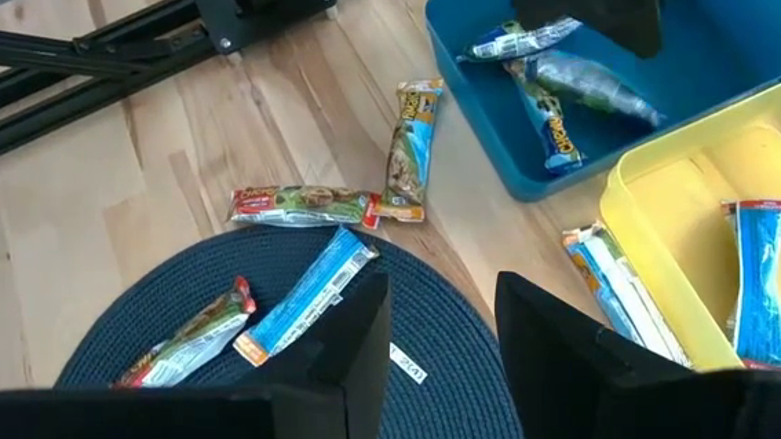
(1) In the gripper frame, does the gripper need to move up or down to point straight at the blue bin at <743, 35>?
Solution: Up
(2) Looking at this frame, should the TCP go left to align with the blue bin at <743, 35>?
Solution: No
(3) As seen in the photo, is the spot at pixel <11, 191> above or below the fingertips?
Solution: Above
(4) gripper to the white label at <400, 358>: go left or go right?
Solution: Left
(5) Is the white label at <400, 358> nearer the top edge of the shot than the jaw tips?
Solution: No
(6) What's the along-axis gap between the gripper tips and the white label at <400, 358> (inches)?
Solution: 7.0in
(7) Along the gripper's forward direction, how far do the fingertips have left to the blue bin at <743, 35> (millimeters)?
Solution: 304mm
